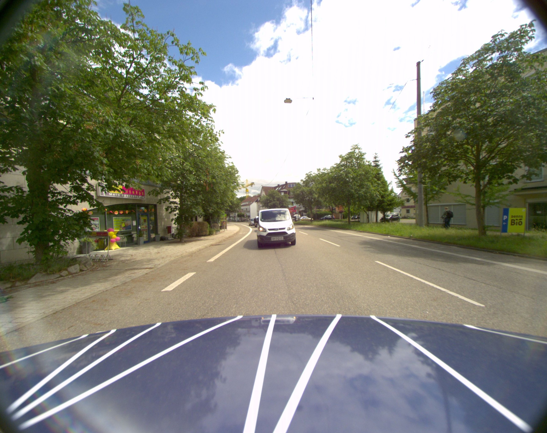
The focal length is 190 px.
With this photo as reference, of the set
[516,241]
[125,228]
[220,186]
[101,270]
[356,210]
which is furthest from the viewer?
[356,210]

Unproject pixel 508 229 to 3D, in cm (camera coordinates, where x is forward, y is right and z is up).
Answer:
(774, 942, -46)

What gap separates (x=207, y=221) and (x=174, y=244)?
8.40 meters

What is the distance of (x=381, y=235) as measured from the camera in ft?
45.8

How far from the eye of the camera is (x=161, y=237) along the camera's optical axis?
15435 mm

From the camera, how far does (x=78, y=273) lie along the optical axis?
642 cm

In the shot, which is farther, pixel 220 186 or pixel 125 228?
pixel 220 186

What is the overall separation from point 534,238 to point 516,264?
3.37 meters

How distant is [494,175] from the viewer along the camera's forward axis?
7524 mm

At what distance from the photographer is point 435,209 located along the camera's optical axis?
20.4 m

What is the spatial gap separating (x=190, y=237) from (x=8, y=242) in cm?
1022

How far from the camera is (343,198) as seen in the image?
22569 millimetres

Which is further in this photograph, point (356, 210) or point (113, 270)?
point (356, 210)

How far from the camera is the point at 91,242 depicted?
10.1 metres

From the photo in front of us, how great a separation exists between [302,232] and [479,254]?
1177 centimetres

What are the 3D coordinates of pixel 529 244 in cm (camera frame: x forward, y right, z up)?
(741, 983, -98)

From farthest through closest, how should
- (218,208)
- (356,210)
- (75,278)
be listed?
1. (356,210)
2. (218,208)
3. (75,278)

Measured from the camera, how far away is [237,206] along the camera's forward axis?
154ft

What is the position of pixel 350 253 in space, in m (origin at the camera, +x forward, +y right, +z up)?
(8.19, 3.23, -1.47)

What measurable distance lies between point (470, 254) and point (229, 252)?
10359 mm

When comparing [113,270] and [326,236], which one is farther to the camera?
[326,236]

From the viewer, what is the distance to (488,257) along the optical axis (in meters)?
7.18

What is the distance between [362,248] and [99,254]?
1378cm
